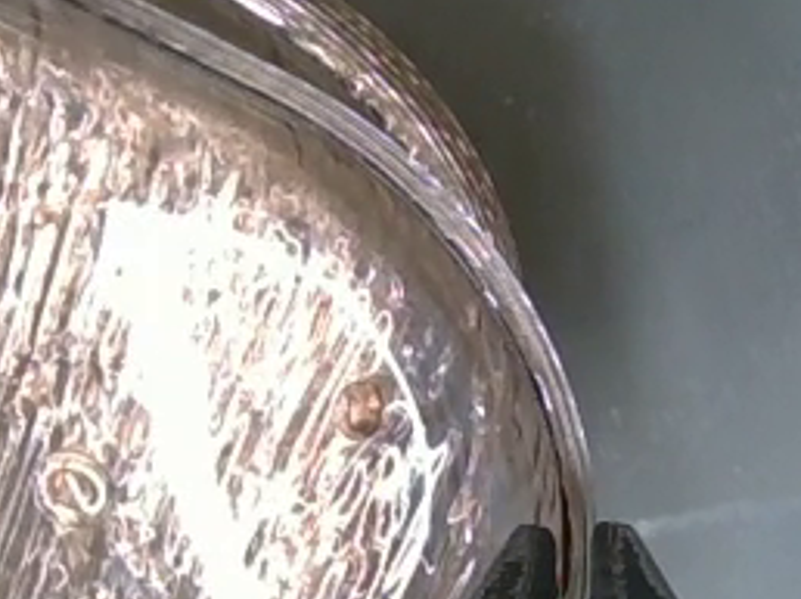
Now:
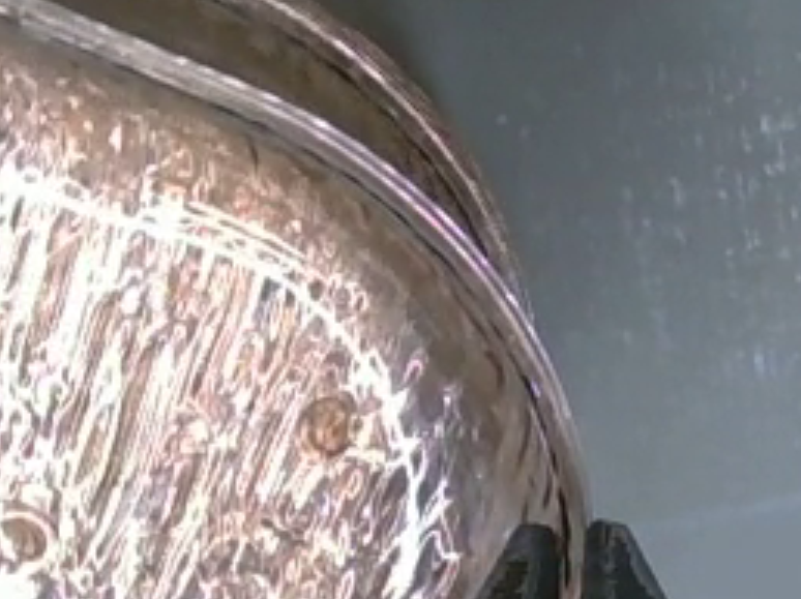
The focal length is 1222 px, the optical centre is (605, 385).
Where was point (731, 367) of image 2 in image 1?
[758, 352]
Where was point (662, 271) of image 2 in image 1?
[680, 252]
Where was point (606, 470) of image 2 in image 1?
[635, 457]
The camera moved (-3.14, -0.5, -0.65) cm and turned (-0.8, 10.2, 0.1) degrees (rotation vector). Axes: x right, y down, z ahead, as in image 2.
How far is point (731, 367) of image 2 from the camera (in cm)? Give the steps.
Same point in image 1: (758, 352)
Lens distortion: small
With the camera's turn undone = (758, 352) rotated by (0.8, -10.2, -0.1) degrees = (540, 335)
Disparity in x = 540 - 731 = -191 px
Pixels from centre = 540 - 605 = -65 px
Depth = (focal length · move right - pixels from centre · move ahead) / disparity = (1222 · (-3.14) - (-65) · (-0.65)) / (-191) = (-3837.08 - 42.25) / (-191) = -3879.33 / (-191) = 20.3 cm
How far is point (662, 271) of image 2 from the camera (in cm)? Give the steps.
Same point in image 1: (680, 252)
Lens distortion: small
With the camera's turn undone = (680, 252) rotated by (0.8, -10.2, -0.1) degrees = (461, 234)
Disparity in x = 461 - 662 = -201 px
Pixels from centre = 461 - 605 = -144 px
Depth = (focal length · move right - pixels from centre · move ahead) / disparity = (1222 · (-3.14) - (-144) · (-0.65)) / (-201) = (-3837.08 - 93.6) / (-201) = -3930.68 / (-201) = 19.6 cm
